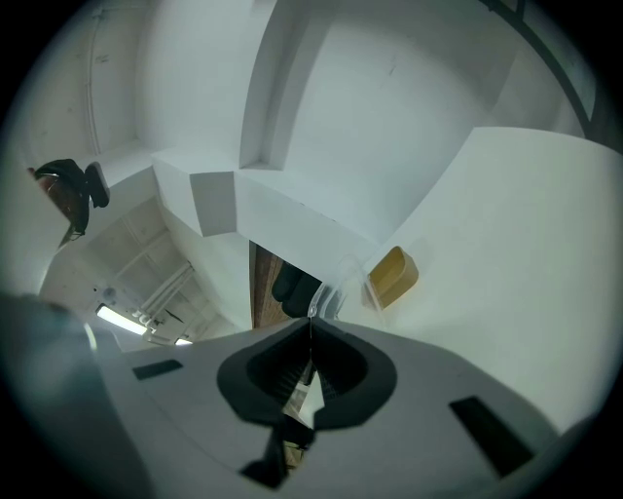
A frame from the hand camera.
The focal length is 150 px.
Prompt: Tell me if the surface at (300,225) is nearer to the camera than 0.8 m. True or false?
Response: True.

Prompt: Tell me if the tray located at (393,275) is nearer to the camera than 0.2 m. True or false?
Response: False.

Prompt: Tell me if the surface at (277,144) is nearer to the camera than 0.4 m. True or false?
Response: False.

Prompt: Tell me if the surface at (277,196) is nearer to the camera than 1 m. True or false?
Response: True.

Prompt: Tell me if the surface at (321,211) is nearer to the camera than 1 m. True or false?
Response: True.

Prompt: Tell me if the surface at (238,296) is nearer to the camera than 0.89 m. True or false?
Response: False.

